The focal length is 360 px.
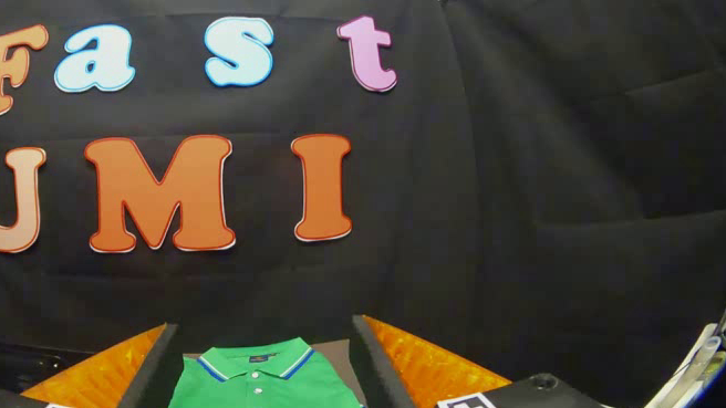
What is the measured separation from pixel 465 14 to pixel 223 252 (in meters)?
1.300

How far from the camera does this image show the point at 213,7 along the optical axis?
863 mm

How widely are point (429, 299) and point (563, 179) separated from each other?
23.23 inches

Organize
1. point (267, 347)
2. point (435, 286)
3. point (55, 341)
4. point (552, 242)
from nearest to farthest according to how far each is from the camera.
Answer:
point (267, 347) → point (55, 341) → point (552, 242) → point (435, 286)

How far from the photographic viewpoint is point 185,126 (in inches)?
32.17

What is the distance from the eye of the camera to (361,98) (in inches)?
40.73

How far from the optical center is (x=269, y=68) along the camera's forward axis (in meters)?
0.920

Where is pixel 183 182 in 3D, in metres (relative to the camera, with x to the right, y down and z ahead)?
(-0.437, -0.057, 0.809)

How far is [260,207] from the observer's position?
89.8 cm

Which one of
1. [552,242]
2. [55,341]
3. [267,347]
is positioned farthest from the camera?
[552,242]

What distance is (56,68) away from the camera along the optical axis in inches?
26.25

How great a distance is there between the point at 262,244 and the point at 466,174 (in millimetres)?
713

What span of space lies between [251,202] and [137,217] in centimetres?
29.5

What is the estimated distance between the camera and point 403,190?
108.5 cm

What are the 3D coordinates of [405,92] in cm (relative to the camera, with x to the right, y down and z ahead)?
(15.0, -39.9, 110.6)

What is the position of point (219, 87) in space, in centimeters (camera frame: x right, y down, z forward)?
(-36.9, -35.7, 86.2)

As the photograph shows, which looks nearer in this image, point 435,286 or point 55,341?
point 55,341

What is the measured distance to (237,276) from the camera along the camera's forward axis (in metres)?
0.873

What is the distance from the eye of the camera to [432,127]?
3.743 ft

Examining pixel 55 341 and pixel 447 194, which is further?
pixel 447 194

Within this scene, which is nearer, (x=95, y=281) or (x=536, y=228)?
(x=95, y=281)

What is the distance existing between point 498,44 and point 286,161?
2.929ft

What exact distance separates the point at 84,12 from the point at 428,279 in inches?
56.85
